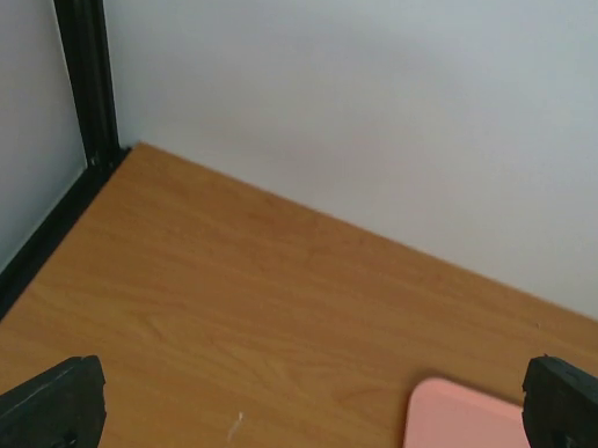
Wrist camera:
the spot at pixel (241, 137) depth from viewpoint: 50 centimetres
the spot at pixel (316, 426) depth from viewpoint: 41 centimetres
the spot at pixel (498, 261) depth from viewpoint: 54 centimetres
the spot at pixel (260, 74) depth from viewpoint: 43 centimetres
the spot at pixel (323, 149) depth from viewpoint: 48 centimetres
the spot at pixel (454, 105) depth from viewpoint: 39 centimetres
estimated depth of the spot at pixel (340, 413): 43 centimetres
distance the spot at pixel (323, 149) to the spot at pixel (498, 261): 25 centimetres
